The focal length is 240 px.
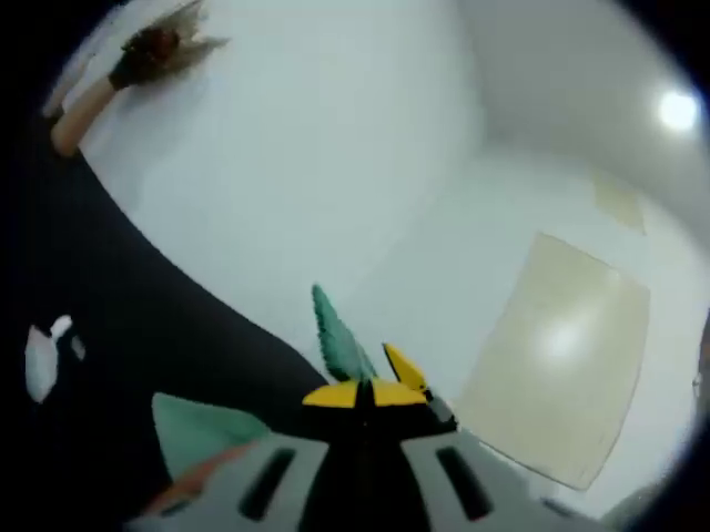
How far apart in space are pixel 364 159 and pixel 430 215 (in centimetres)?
41.0

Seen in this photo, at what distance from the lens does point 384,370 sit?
0.688 meters

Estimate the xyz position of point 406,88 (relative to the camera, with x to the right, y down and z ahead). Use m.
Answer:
(0.155, -0.690, 0.685)

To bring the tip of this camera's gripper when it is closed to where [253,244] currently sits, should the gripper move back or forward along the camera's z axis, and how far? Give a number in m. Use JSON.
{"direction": "forward", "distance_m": 0.407}

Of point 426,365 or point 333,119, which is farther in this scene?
point 426,365

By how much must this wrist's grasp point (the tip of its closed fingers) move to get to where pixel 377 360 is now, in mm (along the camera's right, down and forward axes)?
(41, 245, 589)

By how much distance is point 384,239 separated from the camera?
916mm

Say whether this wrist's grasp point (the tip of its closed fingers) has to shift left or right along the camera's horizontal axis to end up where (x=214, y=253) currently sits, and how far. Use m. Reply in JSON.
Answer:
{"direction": "left", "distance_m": 0.349}

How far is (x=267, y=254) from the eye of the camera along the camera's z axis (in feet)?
1.883

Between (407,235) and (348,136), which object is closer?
(348,136)

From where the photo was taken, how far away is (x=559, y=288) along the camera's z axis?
23.25 inches

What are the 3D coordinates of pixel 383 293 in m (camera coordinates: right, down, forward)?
(0.063, 0.087, 0.839)

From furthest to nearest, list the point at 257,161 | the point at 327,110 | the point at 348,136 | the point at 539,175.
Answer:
the point at 539,175
the point at 348,136
the point at 327,110
the point at 257,161

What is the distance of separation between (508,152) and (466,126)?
0.298 metres

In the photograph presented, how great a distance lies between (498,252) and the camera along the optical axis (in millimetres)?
756

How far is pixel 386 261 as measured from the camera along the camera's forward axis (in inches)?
35.92

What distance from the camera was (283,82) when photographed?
1.321 feet

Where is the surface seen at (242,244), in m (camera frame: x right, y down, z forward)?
(-0.300, -0.060, 0.510)

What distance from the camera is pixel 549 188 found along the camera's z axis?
803 mm

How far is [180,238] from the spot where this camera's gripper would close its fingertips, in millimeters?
492

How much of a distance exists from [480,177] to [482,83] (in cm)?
69.6

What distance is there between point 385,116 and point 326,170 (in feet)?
1.017

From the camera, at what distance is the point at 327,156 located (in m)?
0.592

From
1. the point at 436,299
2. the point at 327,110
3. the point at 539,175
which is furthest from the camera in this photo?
the point at 539,175

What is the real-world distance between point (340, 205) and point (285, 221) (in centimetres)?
18.8

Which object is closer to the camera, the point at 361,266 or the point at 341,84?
the point at 341,84
